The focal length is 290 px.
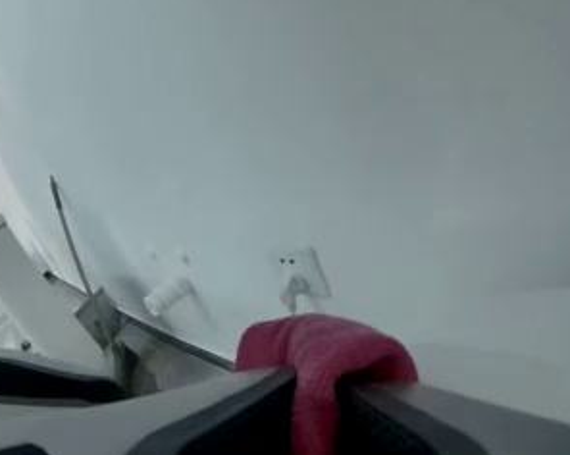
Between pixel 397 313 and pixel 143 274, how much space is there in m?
0.684

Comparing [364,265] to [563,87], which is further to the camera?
[364,265]

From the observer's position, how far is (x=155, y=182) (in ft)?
1.573

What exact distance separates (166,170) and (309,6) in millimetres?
326

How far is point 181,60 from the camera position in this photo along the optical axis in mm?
314

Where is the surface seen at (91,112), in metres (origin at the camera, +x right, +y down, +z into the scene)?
(-0.379, -0.221, 0.496)

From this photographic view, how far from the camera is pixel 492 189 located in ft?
0.658

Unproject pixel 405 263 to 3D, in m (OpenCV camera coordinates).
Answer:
(0.125, 0.037, 0.285)

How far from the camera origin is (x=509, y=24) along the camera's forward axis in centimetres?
13.7

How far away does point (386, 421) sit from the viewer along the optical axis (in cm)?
6.8

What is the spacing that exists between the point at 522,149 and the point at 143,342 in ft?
4.445

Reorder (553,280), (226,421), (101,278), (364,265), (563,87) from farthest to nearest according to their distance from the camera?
(101,278), (364,265), (553,280), (563,87), (226,421)

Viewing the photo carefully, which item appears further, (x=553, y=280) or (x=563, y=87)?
(x=553, y=280)

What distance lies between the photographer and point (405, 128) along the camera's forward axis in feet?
0.717

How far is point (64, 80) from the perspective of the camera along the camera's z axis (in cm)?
50.0

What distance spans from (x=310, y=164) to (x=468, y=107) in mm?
156

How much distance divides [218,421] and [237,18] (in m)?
0.313

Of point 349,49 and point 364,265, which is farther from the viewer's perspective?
point 364,265

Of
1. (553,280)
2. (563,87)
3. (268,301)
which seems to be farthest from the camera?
(268,301)

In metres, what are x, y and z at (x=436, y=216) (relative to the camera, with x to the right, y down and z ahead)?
(0.136, -0.010, 0.241)

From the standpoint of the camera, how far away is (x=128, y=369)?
3.235 feet

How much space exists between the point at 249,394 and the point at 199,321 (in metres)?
0.703

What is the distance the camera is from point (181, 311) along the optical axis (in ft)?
2.472
